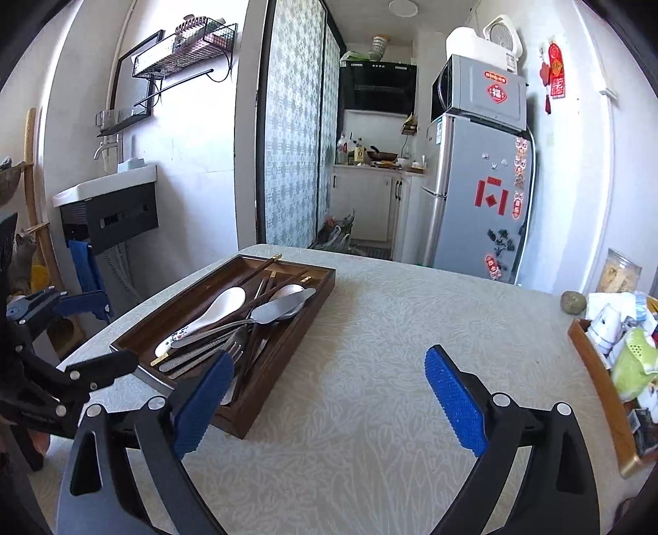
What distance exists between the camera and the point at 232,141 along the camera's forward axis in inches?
25.51

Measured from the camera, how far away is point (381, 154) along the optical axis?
7.024 feet

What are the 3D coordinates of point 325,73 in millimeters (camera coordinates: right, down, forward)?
(-21, -1579, 1482)

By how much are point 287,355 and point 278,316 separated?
49 millimetres

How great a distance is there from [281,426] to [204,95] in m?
0.902

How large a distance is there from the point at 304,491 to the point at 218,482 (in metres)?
0.061

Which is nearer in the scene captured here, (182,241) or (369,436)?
(369,436)

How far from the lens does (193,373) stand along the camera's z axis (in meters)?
0.205

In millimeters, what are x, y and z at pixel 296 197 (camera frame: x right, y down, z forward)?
(-186, -466, 1416)

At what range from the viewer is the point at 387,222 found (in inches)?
85.94

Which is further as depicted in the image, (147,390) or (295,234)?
(295,234)

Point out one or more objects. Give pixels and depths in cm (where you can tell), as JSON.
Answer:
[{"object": "fork", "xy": [237, 350], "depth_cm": 22.2}, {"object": "grey cat", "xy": [23, 259]}, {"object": "sink", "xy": [107, 187]}, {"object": "small stone", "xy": [573, 303]}, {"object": "wire shelf", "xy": [185, 45]}]

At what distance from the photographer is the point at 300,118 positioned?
48.33 inches

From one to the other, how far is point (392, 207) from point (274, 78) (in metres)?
1.527

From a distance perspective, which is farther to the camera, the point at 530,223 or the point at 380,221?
the point at 380,221

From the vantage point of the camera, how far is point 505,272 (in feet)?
2.781

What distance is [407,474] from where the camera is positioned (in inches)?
5.33

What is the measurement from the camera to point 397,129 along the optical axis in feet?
7.232
